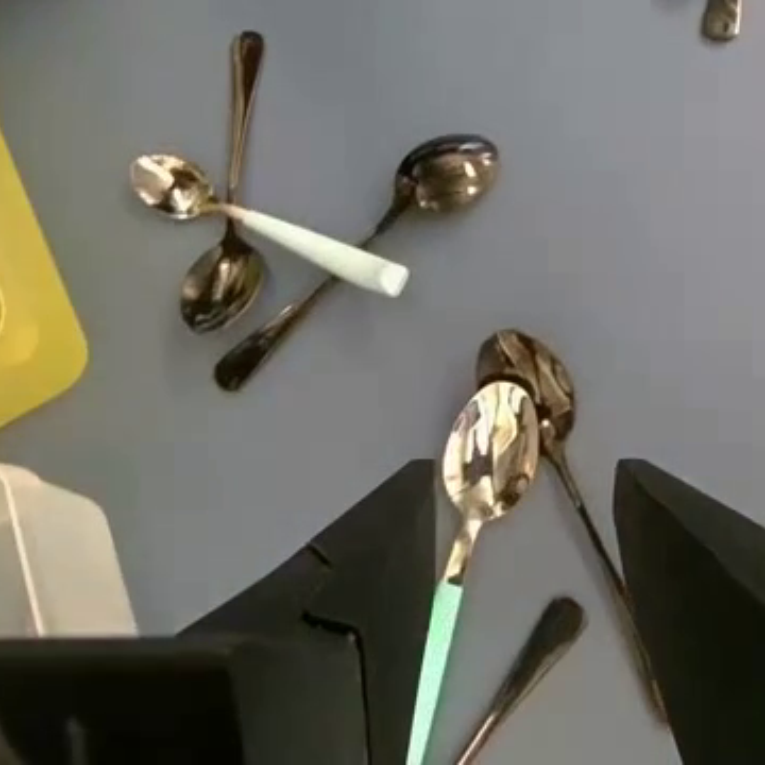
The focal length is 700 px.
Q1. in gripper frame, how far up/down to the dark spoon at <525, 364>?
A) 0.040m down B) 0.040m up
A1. A

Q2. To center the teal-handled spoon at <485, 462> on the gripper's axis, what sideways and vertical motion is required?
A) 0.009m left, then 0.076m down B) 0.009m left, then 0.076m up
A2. A

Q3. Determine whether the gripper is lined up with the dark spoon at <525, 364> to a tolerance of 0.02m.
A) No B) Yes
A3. A

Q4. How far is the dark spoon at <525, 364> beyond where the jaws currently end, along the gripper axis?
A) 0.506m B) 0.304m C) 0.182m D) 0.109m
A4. C

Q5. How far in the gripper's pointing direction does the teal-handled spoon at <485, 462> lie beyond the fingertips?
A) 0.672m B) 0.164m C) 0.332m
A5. B

